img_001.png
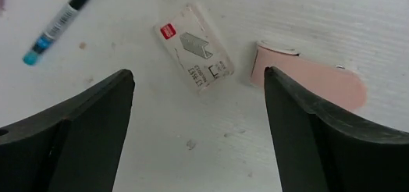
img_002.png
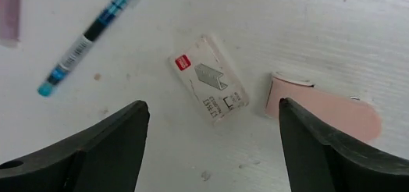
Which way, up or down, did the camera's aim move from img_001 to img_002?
up

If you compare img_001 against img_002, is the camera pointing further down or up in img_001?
down

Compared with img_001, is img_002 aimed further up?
yes

